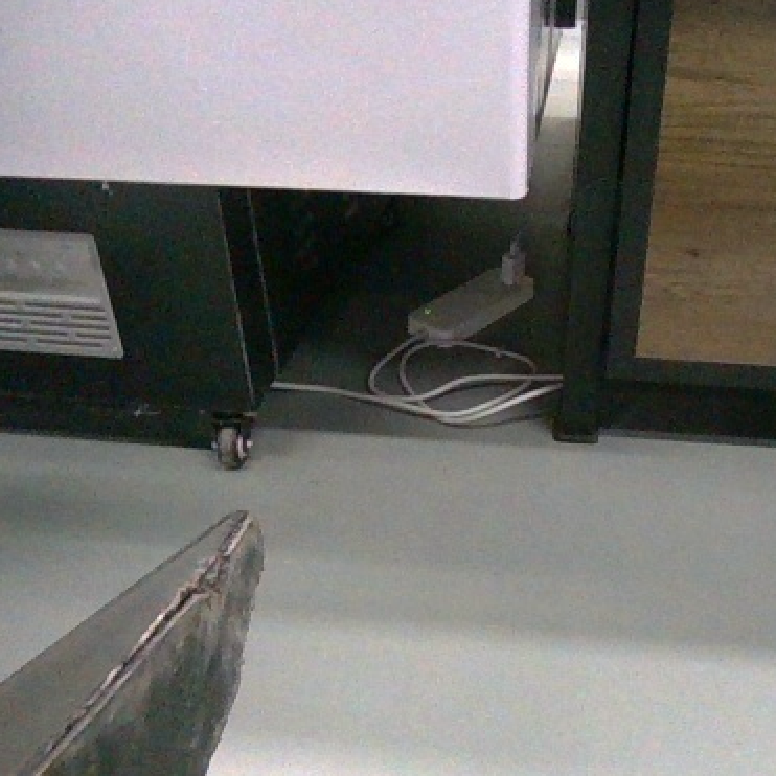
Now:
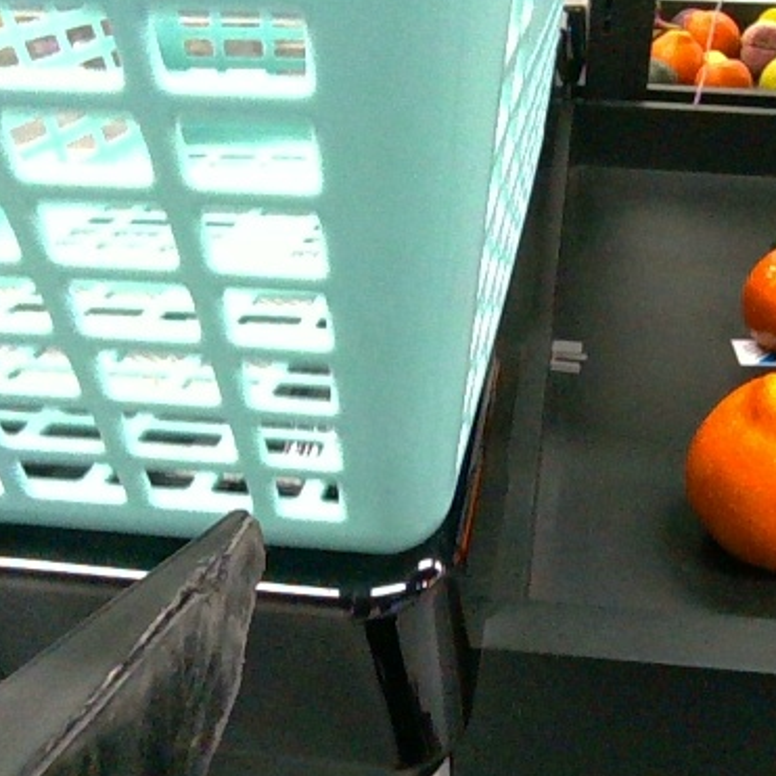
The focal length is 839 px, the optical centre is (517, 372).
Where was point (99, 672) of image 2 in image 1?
on the gripper
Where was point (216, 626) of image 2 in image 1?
on the gripper
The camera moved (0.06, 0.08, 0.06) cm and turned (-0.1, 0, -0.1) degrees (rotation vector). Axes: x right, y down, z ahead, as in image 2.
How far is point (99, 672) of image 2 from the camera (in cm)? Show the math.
In image 1: it moves with the camera, so can't triangulate
Depth ≈ 7.1 cm
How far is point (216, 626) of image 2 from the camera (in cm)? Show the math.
In image 1: it moves with the camera, so can't triangulate
Depth ≈ 8.7 cm
